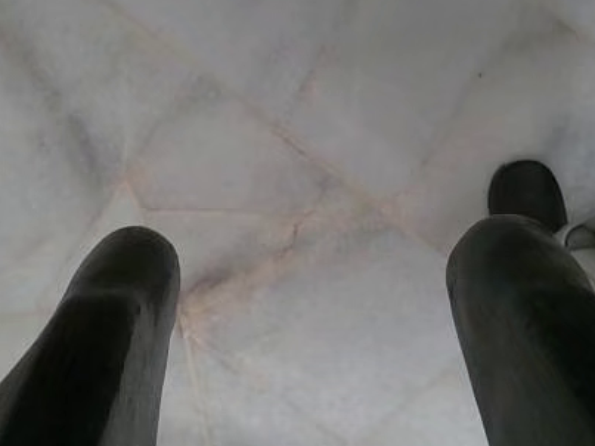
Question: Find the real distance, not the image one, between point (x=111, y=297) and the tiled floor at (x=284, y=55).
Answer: 53.5 centimeters

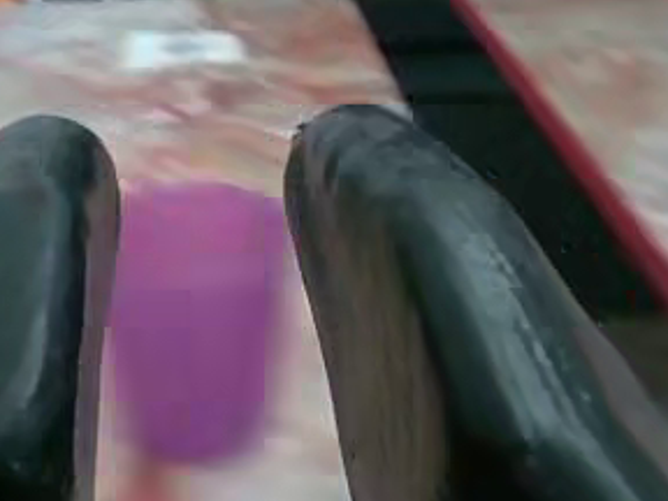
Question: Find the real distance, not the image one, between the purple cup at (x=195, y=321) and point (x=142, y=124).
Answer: 35.6 centimeters

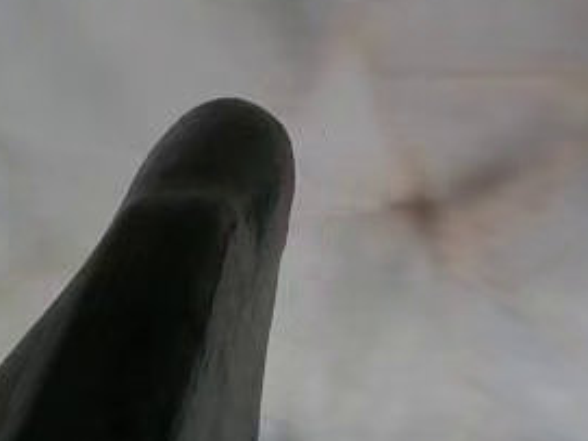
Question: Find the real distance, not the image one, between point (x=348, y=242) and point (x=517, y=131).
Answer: 14.3 centimeters

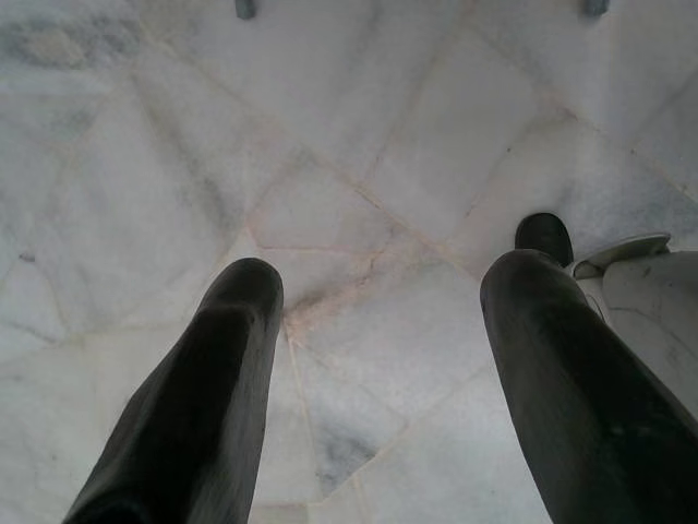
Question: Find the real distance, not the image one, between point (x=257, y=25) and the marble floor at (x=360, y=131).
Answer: 19.8 centimeters

